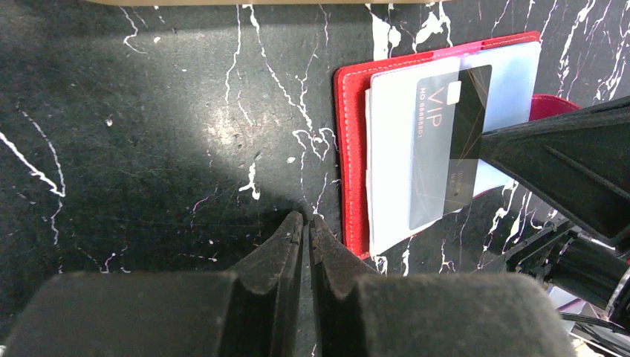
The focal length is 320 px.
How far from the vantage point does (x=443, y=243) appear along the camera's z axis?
0.23 meters

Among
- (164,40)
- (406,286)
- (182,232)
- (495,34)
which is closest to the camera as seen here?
(406,286)

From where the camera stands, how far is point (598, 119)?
0.15m

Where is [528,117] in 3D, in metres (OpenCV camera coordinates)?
(0.141, -0.041, 0.204)

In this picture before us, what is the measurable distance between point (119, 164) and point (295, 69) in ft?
0.23

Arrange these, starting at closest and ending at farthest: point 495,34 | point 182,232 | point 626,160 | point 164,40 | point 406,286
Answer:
point 406,286
point 164,40
point 182,232
point 626,160
point 495,34

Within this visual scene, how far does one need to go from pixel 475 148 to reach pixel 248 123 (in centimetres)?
13.6

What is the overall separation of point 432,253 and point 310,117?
14.9cm

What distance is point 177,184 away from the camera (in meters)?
0.12

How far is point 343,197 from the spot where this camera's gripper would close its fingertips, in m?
0.02

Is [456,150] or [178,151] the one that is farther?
[456,150]

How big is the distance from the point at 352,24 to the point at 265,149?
0.06 metres

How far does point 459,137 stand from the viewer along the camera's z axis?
0.582 ft

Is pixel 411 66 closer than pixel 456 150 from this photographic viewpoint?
Yes

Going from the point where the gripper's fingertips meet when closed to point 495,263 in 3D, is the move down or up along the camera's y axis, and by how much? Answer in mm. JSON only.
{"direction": "down", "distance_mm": 58}

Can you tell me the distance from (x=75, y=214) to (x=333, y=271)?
0.278 feet

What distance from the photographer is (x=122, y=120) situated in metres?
0.10

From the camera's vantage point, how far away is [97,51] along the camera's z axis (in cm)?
9.1

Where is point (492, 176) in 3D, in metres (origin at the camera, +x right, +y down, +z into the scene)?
(0.121, -0.003, 0.209)

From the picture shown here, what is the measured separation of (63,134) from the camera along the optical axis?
93mm

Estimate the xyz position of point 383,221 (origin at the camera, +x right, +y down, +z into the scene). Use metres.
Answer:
(0.039, 0.021, 0.170)

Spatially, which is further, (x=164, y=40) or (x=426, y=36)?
(x=426, y=36)

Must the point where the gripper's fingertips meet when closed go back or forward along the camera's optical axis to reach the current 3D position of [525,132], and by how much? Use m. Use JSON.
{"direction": "forward", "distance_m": 0.022}

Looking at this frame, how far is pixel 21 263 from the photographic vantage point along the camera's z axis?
0.10 metres

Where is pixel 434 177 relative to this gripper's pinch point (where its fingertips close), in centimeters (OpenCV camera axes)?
(7.2, -2.0, 2.9)

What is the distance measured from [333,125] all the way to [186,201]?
7.0 cm

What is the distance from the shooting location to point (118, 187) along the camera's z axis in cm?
10.6
